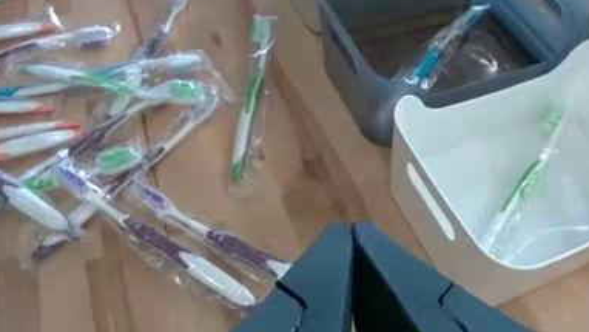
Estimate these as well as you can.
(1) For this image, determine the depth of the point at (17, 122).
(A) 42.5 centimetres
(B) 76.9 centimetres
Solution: A
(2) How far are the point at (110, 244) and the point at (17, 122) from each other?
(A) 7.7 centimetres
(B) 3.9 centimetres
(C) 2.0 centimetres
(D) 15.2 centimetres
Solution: D
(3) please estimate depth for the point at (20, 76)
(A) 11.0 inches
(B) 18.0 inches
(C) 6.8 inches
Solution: B
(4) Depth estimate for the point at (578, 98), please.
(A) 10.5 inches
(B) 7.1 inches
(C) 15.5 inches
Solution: C
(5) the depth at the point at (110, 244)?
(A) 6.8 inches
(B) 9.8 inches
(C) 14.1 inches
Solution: C
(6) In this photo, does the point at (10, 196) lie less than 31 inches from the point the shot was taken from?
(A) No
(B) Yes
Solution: B
